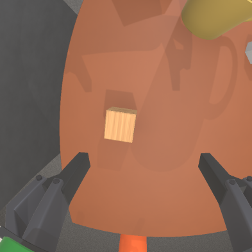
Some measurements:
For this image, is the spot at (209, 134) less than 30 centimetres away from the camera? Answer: yes
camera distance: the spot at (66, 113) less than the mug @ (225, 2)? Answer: no
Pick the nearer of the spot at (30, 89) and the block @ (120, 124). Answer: block @ (120, 124)
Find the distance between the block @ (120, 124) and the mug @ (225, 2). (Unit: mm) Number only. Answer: 169
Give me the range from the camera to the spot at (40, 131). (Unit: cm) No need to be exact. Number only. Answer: 45
